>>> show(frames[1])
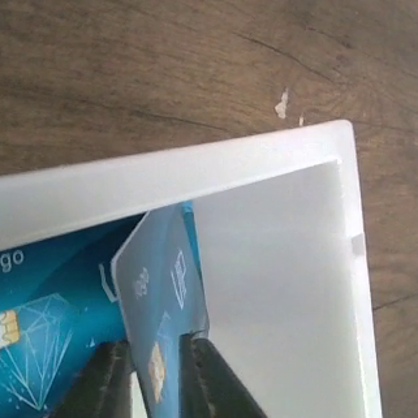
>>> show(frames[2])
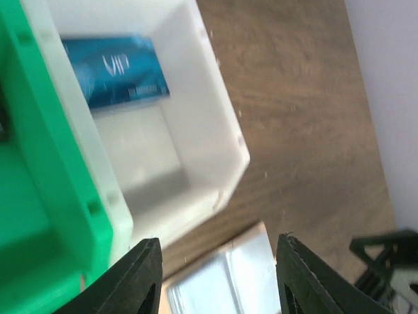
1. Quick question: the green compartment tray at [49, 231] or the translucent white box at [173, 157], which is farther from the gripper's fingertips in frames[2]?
The translucent white box
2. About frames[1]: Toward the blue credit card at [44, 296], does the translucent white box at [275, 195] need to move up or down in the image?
Down
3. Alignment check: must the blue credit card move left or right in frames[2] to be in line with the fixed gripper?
Right
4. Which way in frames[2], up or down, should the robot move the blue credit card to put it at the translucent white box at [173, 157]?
Down
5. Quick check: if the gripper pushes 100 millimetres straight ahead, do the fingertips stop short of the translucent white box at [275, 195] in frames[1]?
Nope
